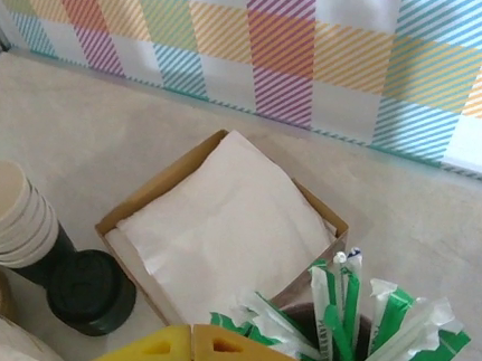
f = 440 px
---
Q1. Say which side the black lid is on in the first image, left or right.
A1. left

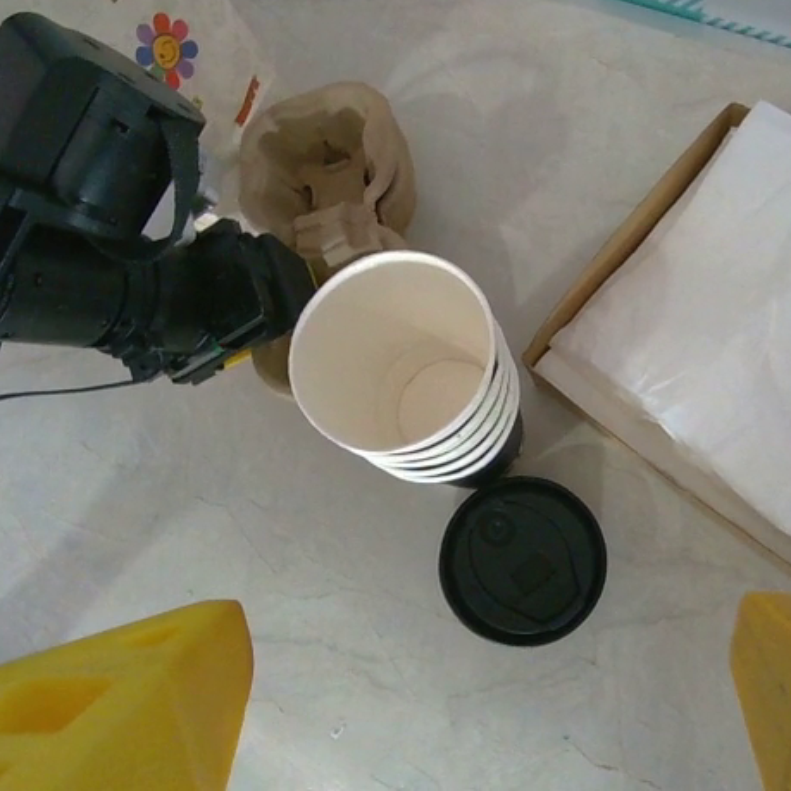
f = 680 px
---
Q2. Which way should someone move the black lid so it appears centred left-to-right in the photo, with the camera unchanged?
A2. left

